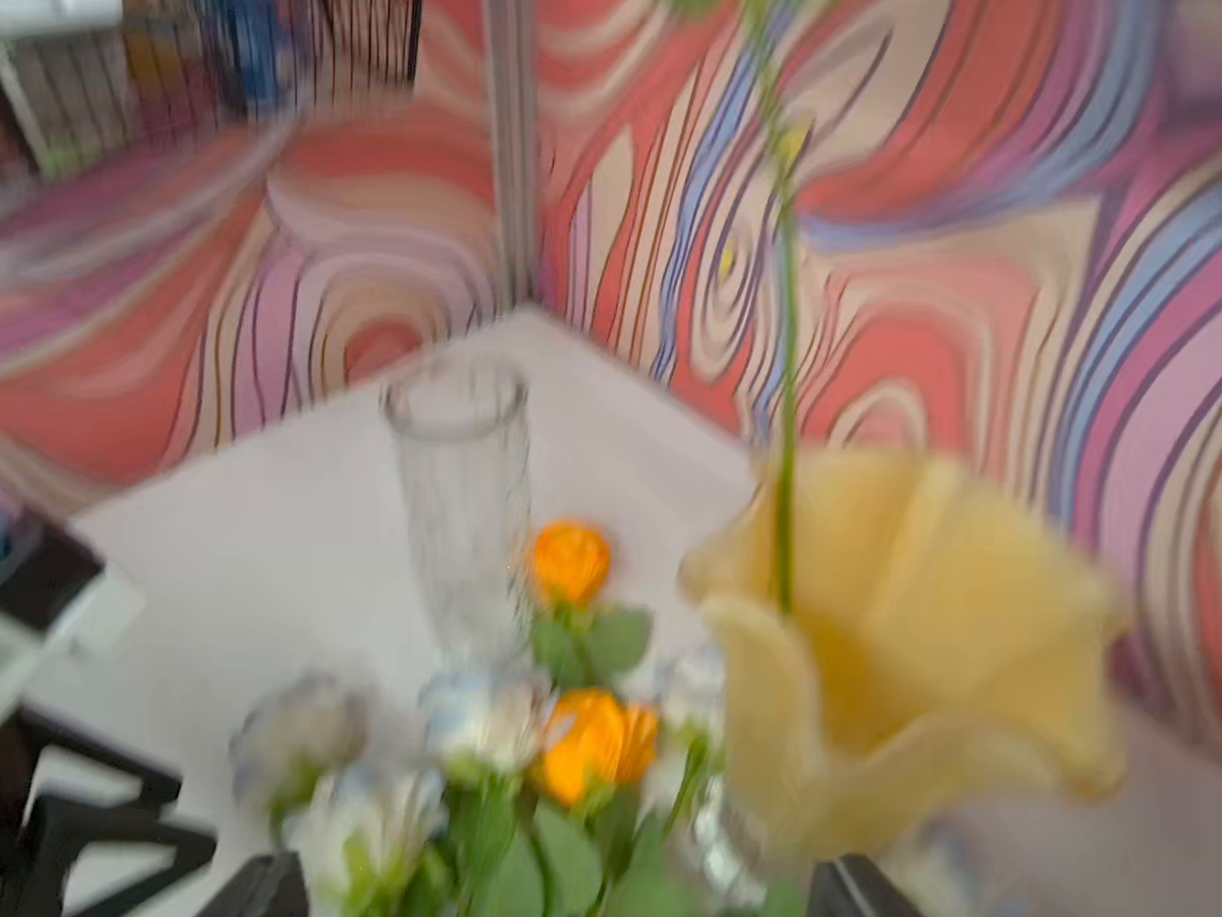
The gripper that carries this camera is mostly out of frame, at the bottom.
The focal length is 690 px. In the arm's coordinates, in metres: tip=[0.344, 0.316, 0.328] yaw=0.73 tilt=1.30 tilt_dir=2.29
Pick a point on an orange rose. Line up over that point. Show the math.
Orange rose: at (573, 554)
Going straight down, the gripper lands: below the image
Offset right in the image: about 0.006 m
Offset up in the image: about 0.301 m
Image right, in the arm's axes = (cos(yaw), sin(yaw)) = (cos(0.73), sin(0.73)) = (0.745, 0.667)
Image up, in the arm's axes = (-sin(yaw), cos(yaw)) = (-0.667, 0.745)
Move = offset right * image right + offset up * image up = 0.006 * (0.745, 0.667) + 0.301 * (-0.667, 0.745) = (-0.196, 0.228) m
New position = tip + move = (0.344, 0.316) + (-0.196, 0.228) = (0.148, 0.544) m
Length of the move = sqrt((-0.196)^2 + 0.228^2) = 0.301 m
Lined up before the move (within 0.02 m)? 0.301 >= 0.02, so no
